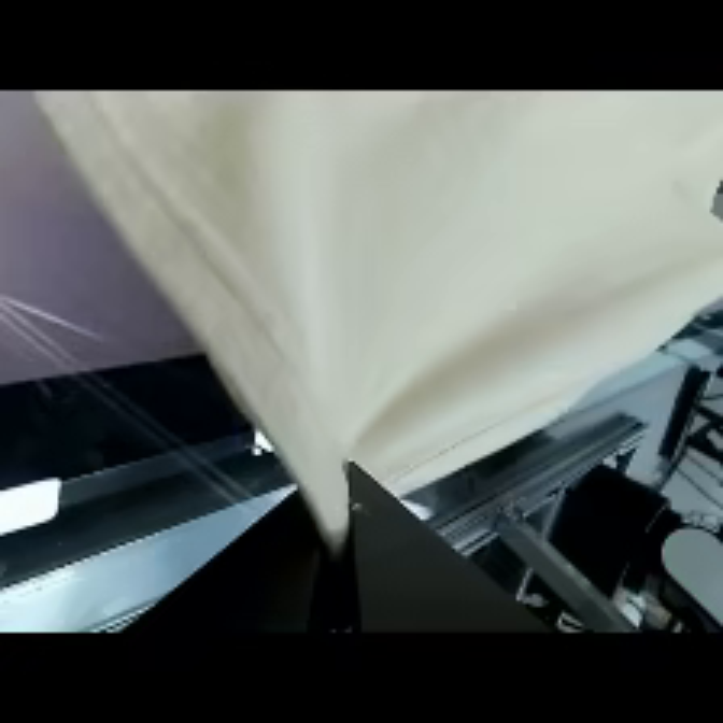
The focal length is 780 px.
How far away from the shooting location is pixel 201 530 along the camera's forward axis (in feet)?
1.105

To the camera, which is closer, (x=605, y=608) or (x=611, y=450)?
(x=605, y=608)

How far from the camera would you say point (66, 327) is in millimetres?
242

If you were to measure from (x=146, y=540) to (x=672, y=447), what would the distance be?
97.2 centimetres

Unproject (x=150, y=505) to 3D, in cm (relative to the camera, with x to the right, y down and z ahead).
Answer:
(-7.4, 5.2, 30.5)

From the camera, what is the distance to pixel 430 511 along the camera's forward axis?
1.824 ft

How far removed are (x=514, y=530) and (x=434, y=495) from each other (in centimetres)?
7.8

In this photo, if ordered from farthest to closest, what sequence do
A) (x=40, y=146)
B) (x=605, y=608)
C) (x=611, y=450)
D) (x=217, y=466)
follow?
(x=611, y=450)
(x=605, y=608)
(x=217, y=466)
(x=40, y=146)

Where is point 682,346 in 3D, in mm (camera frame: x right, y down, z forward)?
(401, -32, 899)

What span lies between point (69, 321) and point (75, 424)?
0.128ft

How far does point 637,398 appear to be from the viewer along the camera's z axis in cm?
85.4

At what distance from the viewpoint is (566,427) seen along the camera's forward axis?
28.33 inches

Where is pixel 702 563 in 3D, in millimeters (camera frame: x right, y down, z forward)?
(301, 156, 640)

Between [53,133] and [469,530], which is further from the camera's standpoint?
[469,530]

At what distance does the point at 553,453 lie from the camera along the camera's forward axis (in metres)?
0.703

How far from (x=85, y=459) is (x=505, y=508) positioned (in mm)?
406

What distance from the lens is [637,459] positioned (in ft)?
3.316

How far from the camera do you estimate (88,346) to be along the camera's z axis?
0.252 meters

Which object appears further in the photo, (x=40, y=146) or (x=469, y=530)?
(x=469, y=530)

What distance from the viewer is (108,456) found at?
0.914 ft

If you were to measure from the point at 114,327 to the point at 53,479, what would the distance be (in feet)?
0.187

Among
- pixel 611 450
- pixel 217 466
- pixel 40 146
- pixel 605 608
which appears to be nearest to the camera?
pixel 40 146

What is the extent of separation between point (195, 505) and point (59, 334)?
0.112 meters
